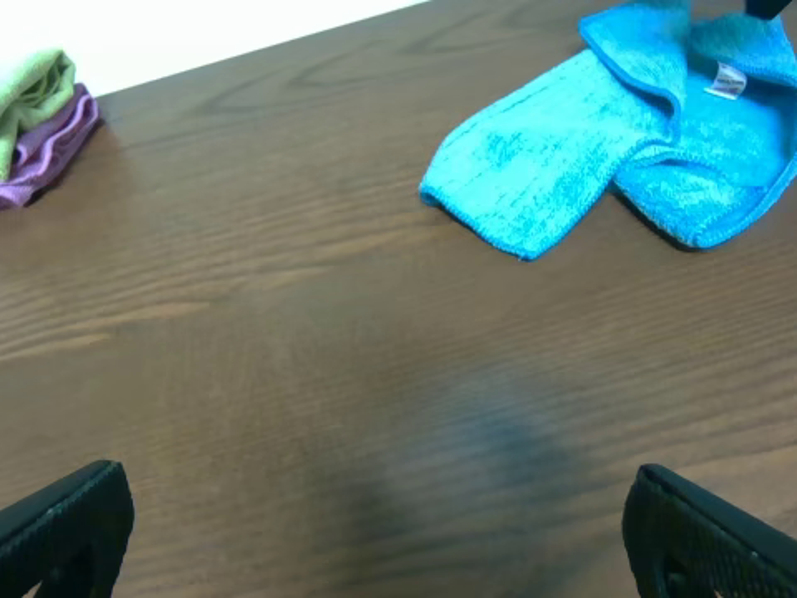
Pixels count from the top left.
How far do I shift left or right to line up with the blue cloth at (618, 118)?
[a] 15 cm right
[b] 15 cm left
Answer:
[a]
How far in front of the end effector tip, along its axis, is the blue cloth at (618, 118)?
[a] 57 cm
[b] 27 cm
Answer:
[b]
Tell me whether the hand should shift up or down, as the wrist camera sees it, to point at the blue cloth at (618, 118).
[a] up
[b] down
Answer:
[a]
